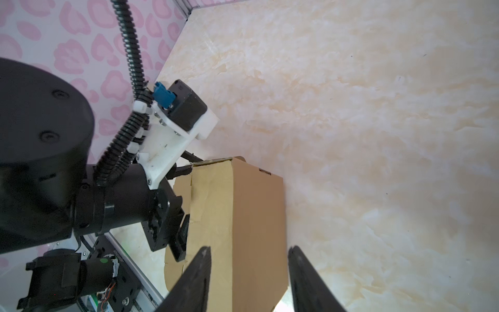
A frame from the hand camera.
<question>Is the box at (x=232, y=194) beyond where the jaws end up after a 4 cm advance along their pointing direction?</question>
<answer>yes</answer>
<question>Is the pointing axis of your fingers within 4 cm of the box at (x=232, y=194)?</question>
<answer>yes</answer>
